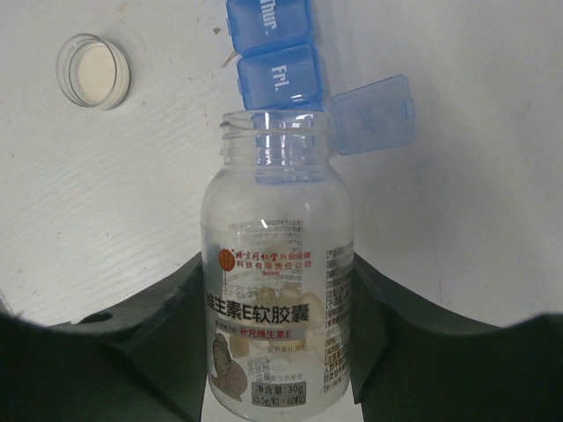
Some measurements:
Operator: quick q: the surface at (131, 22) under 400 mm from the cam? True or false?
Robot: true
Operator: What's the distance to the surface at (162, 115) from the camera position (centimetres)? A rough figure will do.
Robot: 20 cm
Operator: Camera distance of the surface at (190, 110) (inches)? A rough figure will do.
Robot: 8 in
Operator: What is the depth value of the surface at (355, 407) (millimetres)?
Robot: 205 mm
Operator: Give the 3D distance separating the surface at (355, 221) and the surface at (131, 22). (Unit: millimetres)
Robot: 172 mm
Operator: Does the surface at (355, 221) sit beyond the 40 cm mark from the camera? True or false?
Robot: false
